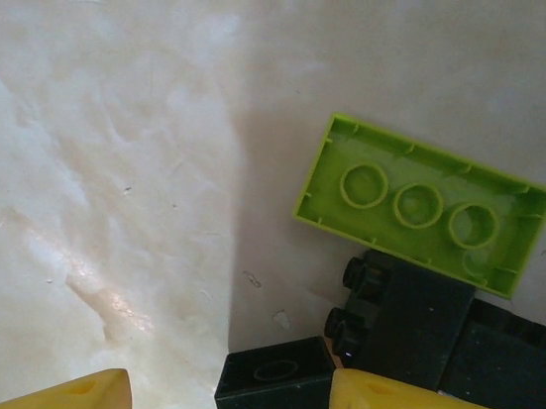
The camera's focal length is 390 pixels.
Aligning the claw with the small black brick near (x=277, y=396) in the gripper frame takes 1 cm to the right and 0 cm down.
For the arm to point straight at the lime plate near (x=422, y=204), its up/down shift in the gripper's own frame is 3 cm up.
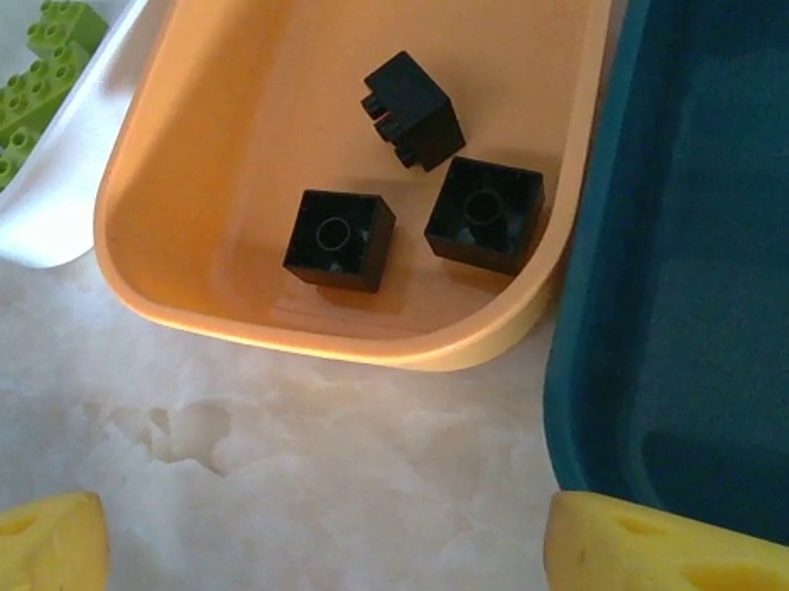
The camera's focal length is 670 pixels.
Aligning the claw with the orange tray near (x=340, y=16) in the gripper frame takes 1 cm to the right and 5 cm up.
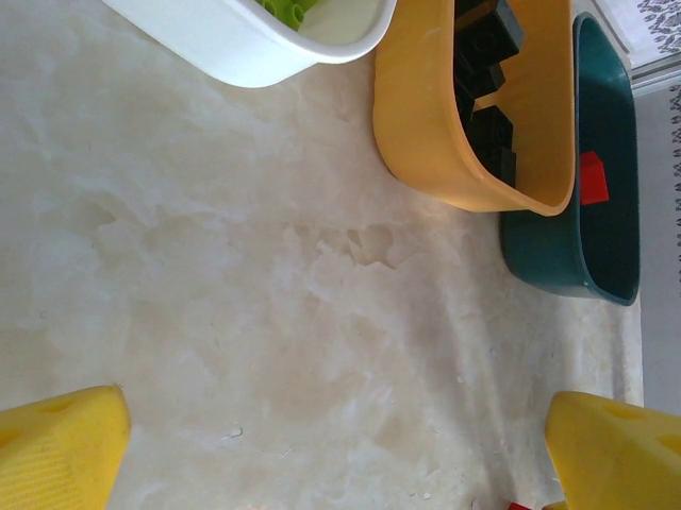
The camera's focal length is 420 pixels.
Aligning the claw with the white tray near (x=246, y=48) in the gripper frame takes 3 cm to the left and 7 cm up.
